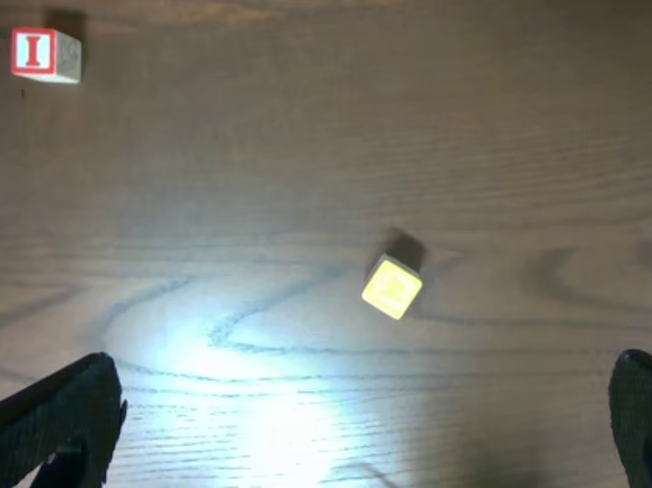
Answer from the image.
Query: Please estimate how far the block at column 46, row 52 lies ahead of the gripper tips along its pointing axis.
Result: Estimated 10.5 in.
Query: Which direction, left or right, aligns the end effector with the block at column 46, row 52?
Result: Left, that's it.
